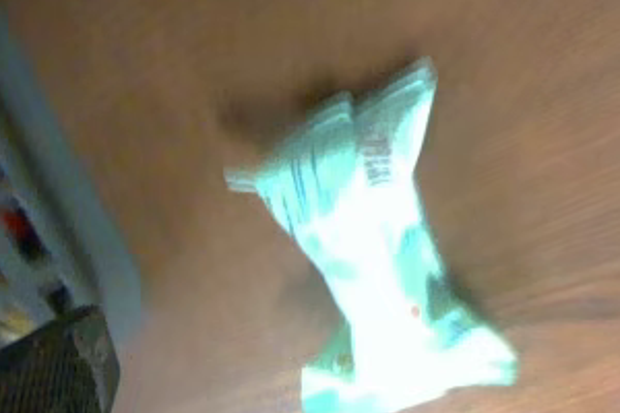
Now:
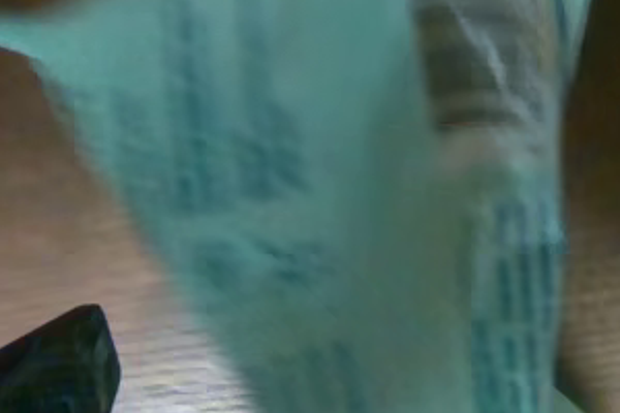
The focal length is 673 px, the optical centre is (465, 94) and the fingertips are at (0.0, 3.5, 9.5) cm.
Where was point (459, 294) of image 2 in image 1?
[388, 245]
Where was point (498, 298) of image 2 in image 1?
[399, 241]
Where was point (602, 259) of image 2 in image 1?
[457, 238]
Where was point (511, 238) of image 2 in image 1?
[403, 224]
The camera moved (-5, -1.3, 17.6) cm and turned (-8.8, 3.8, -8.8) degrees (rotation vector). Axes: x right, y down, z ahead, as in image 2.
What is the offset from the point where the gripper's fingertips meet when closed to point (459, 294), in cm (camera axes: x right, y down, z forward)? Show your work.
Same point in image 1: (388, 245)
Lens distortion: small
Corrected for the turn = (388, 245) rotated by (8.8, -3.8, 8.8) degrees = (330, 124)
Disparity in y = 124 - 294 = -170 px
Pixels from centre = 124 - 94 = 30 px
Depth = (focal length * move down - pixels from centre * move ahead) / disparity = (673 * (-1.3) - 30 * 17.6) / (-170) = (-874.9 - 528) / (-170) = -1402.9 / (-170) = 8.3 cm
Right of the camera = (x - centre x) * depth / focal length = (459 - 465) * 8.3 / 673 = -0.1 cm
Down from the camera = (y - centre y) * depth / focal length = (294 - 94) * 8.3 / 673 = 2.5 cm
Offset = (right, down, depth) - fingertips = (-0.1, 2.5, 8.3) - (0.0, 3.5, 9.5) = (-0.1, -1.0, -1.2) cm
Between the fingers? maybe
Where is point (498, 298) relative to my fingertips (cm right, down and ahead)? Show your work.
Same point in image 1: (399, 241)
Lens distortion: small
Corrected for the turn = (399, 241) rotated by (8.8, -3.8, 8.8) degrees = (342, 122)
Disparity in y = 122 - 298 = -176 px
Pixels from centre = 122 - 94 = 28 px
Depth = (focal length * move down - pixels from centre * move ahead) / disparity = (673 * (-1.3) - 28 * 17.6) / (-176) = (-874.9 - 492.8) / (-176) = -1367.7 / (-176) = 7.8 cm
Right of the camera = (x - centre x) * depth / focal length = (498 - 465) * 7.8 / 673 = 0.4 cm
Down from the camera = (y - centre y) * depth / focal length = (298 - 94) * 7.8 / 673 = 2.4 cm
Offset = (right, down, depth) - fingertips = (0.4, 2.4, 7.8) - (0.0, 3.5, 9.5) = (0.4, -1.1, -1.7) cm
Between the fingers? maybe
